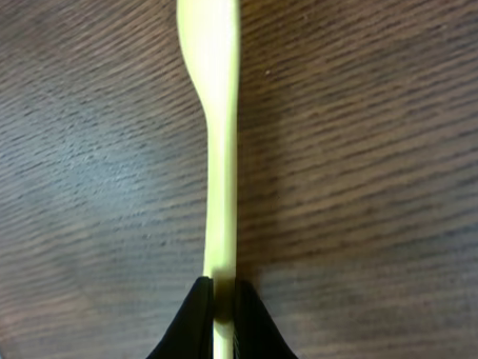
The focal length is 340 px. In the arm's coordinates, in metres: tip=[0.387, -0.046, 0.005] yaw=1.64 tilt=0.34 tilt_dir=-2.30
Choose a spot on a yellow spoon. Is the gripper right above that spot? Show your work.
Yellow spoon: at (208, 16)
Where the gripper would land: (232, 273)
Offset right in the picture ≈ -0.008 m
Offset up in the picture ≈ 0.076 m
Picture right, in the arm's axes = (cos(yaw), sin(yaw)) = (cos(1.64), sin(1.64)) = (-0.069, 0.998)
Picture up, in the arm's axes = (-sin(yaw), cos(yaw)) = (-0.998, -0.069)
Move = offset right · picture right + offset up · picture up = -0.008 · (-0.069, 0.998) + 0.076 · (-0.998, -0.069) = (-0.075, -0.013) m
Goal = tip + move = (0.387, -0.046) + (-0.075, -0.013) = (0.312, -0.059) m
Length of the move = √((-0.075)² + (-0.013)²) = 0.076 m
Lined up (within 0.02 m)? 0.076 ≥ 0.02, so no
